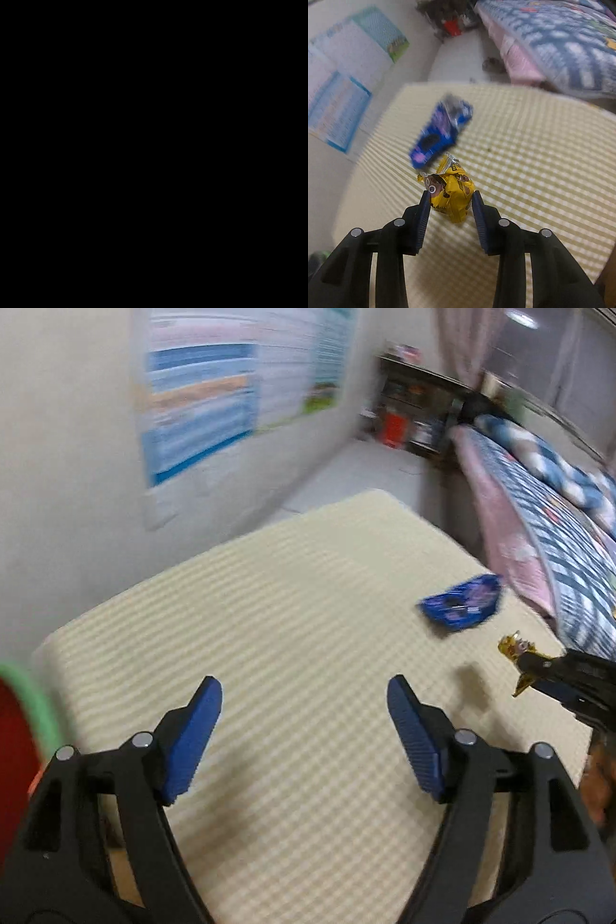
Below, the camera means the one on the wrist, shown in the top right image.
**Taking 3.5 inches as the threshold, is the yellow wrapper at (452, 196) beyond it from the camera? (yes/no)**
Yes

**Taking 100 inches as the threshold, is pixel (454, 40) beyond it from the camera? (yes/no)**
No

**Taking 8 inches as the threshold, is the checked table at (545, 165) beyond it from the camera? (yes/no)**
No

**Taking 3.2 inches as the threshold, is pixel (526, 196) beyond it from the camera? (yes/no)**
Yes

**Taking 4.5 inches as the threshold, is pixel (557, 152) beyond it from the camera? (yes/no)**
Yes

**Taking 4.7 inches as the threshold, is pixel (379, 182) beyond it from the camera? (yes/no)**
Yes

